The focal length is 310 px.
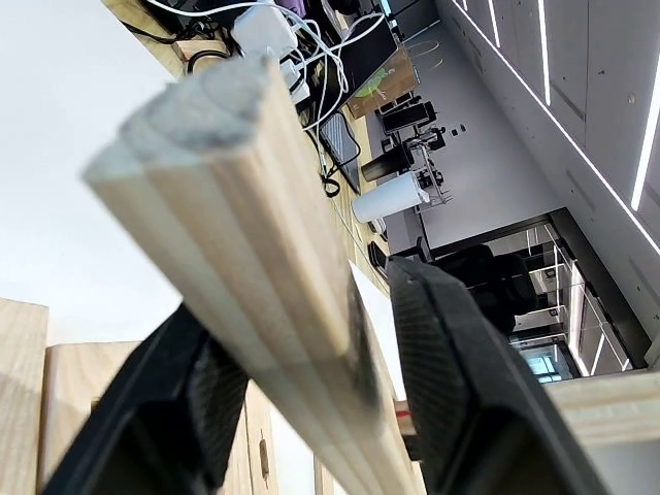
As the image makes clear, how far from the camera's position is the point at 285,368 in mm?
65

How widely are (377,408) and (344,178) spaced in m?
0.82

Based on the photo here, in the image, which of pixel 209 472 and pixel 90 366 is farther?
pixel 90 366

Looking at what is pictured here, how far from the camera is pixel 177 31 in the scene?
403mm

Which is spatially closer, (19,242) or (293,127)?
(293,127)

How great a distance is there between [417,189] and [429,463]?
0.77 m

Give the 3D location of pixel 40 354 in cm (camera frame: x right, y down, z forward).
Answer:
(-15.2, 5.2, 16.4)

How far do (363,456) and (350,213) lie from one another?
0.73 m

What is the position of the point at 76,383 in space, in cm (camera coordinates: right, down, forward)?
(-13.8, 7.0, 17.1)

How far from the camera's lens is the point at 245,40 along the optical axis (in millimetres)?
469

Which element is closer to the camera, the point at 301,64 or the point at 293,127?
the point at 293,127

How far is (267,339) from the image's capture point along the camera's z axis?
0.196ft

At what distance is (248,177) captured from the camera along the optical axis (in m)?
0.04

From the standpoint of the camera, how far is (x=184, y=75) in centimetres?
40.3

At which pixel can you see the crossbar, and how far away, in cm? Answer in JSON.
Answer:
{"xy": [249, 268], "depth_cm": 5.0}

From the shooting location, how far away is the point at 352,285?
82 millimetres

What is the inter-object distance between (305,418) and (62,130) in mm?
285

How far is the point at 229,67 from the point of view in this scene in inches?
2.29
